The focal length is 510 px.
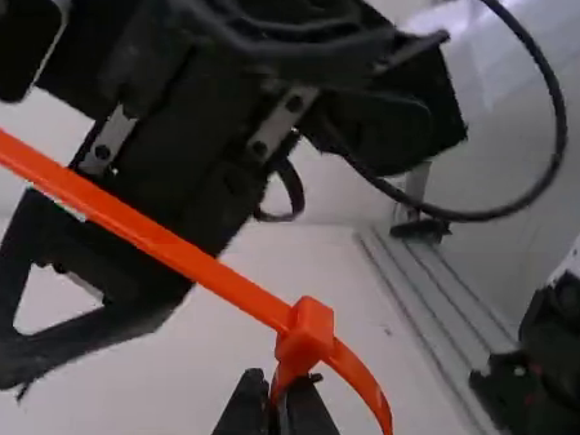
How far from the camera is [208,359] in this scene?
1.924ft

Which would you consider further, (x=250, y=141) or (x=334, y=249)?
(x=334, y=249)

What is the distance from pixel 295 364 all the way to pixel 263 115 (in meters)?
0.112

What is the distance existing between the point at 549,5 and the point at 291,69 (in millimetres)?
214

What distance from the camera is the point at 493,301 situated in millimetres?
705

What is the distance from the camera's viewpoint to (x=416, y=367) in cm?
61.4

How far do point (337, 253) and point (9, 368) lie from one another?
760 millimetres

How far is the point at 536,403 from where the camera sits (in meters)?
0.445

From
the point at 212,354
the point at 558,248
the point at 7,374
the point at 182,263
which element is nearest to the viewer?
the point at 182,263

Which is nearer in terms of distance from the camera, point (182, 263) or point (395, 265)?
point (182, 263)

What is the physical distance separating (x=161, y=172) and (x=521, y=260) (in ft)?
3.570

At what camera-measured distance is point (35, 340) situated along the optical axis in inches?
4.93

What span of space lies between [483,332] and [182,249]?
2.030 feet

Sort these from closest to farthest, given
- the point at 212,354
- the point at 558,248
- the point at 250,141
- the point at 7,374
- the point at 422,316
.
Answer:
the point at 7,374, the point at 250,141, the point at 212,354, the point at 422,316, the point at 558,248

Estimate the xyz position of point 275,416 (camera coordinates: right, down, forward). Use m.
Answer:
(-0.002, 0.030, 0.078)

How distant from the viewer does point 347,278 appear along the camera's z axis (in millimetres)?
790

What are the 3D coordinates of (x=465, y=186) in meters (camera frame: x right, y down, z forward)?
(0.326, -0.058, 0.946)

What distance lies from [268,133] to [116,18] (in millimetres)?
65

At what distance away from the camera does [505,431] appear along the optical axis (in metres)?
0.482

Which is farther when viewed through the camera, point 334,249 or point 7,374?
point 334,249

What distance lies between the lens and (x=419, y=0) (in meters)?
0.804

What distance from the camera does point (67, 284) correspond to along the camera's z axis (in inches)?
27.40

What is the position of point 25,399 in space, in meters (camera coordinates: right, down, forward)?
(-0.269, 0.185, 0.501)
